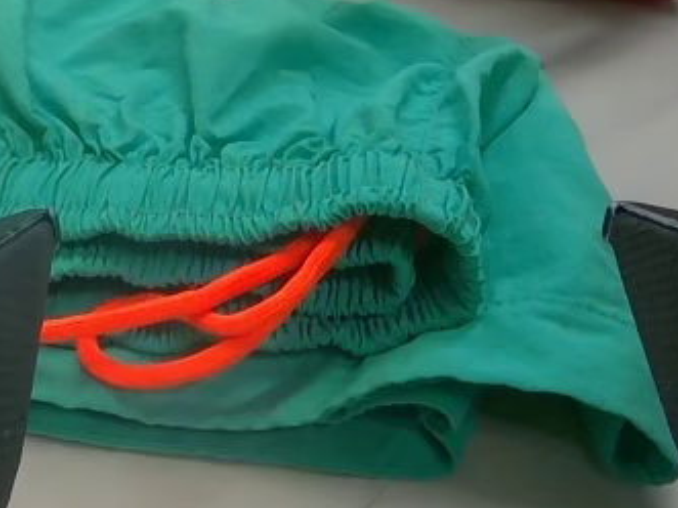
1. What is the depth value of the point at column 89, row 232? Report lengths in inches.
Roughly 7.3 inches.
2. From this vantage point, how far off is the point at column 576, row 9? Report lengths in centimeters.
36.9 centimeters or so.
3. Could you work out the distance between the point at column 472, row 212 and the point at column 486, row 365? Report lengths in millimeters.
Best guess: 35 millimeters.
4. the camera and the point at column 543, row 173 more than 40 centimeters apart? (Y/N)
N.
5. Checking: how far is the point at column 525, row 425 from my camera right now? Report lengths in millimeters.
It's 192 millimeters away.
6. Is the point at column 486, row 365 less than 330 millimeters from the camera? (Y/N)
Y.
